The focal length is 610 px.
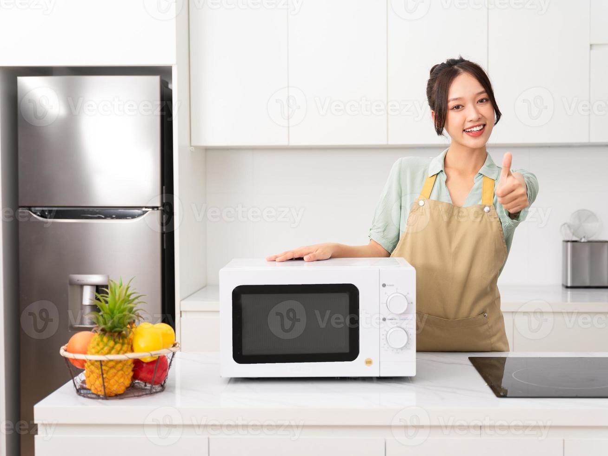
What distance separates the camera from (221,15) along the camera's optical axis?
244cm

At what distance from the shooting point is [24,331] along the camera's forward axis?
7.58 feet

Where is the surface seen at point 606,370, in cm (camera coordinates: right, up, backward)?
(59, -28, -117)

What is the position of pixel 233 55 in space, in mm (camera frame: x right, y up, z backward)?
(-283, 691, -2439)

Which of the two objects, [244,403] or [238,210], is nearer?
[244,403]

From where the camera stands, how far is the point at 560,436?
0.95 metres

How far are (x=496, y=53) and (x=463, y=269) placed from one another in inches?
50.5

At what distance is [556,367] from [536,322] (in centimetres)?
112

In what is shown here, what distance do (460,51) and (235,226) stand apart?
1233 millimetres

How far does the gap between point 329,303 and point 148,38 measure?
1559 millimetres

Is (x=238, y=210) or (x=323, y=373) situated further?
(x=238, y=210)

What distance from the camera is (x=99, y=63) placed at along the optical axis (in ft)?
7.54

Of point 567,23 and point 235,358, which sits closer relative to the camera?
point 235,358

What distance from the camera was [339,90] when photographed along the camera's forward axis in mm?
2421

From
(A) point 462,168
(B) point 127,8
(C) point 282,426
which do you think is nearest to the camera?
(C) point 282,426

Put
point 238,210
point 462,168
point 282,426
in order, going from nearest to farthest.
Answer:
point 282,426
point 462,168
point 238,210

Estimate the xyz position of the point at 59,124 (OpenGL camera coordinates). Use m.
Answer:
(-0.90, 0.38, -2.27)

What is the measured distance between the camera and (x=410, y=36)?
94.4 inches

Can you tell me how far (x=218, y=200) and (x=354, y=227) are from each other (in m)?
0.63

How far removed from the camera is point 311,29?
2424 millimetres

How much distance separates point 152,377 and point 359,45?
174 cm

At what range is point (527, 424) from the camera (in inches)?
37.3

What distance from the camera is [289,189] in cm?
278
